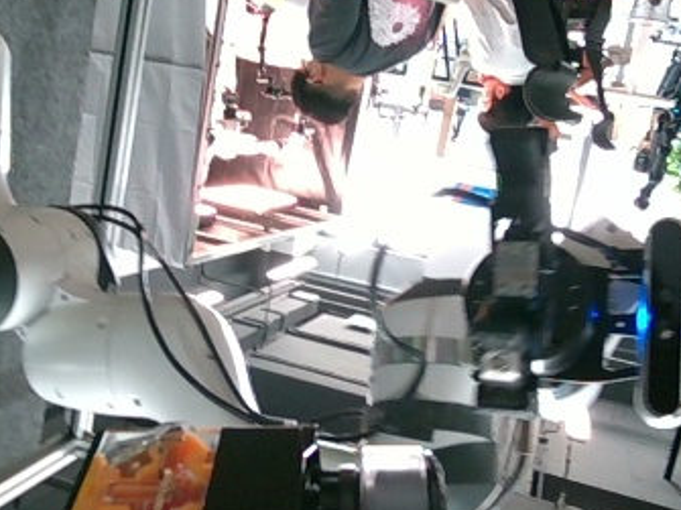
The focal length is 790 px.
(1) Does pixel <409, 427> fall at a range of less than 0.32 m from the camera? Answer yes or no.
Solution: no
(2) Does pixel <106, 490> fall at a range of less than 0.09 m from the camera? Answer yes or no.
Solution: no
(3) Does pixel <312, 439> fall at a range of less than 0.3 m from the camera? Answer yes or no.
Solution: yes
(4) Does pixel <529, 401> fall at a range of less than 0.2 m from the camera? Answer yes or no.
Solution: no
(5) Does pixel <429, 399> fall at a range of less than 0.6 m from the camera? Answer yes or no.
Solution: yes
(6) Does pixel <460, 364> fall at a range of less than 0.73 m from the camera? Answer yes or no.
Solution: yes
